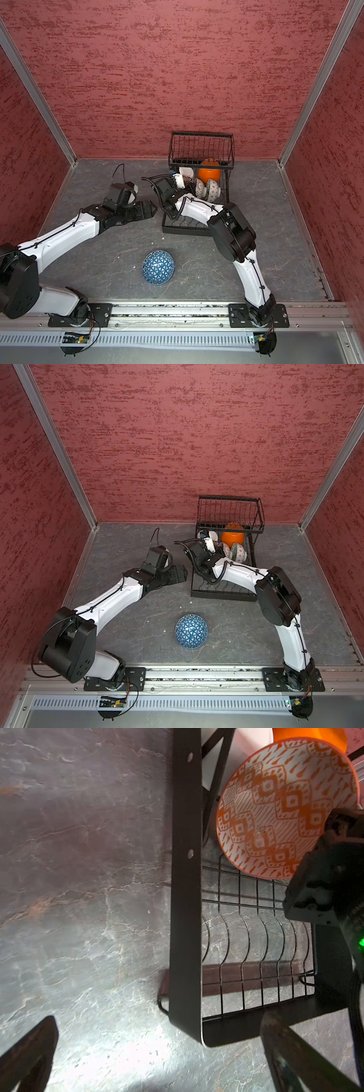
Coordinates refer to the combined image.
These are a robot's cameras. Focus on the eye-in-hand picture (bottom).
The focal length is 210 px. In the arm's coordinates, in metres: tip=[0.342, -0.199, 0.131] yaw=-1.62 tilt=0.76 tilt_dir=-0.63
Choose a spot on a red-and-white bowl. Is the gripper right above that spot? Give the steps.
Red-and-white bowl: at (280, 810)
Going straight down, the gripper lands at: (99, 982)
Offset right in the picture ≈ 0.175 m
Offset up in the picture ≈ 0.172 m
Picture right, in the arm's axes = (cos(yaw), sin(yaw)) = (cos(-1.62), sin(-1.62)) = (-0.049, -0.999)
Picture up, in the arm's axes = (-sin(yaw), cos(yaw)) = (0.999, -0.049)
Move = offset right × picture right + offset up × picture up = 0.175 × (-0.049, -0.999) + 0.172 × (0.999, -0.049) = (0.163, -0.183) m
Target = tip + move = (0.342, -0.199) + (0.163, -0.183) = (0.505, -0.382) m
Distance to move = √(0.163² + (-0.183)²) = 0.245 m
Lined up (within 0.02 m)? 0.245 ≥ 0.02, so no
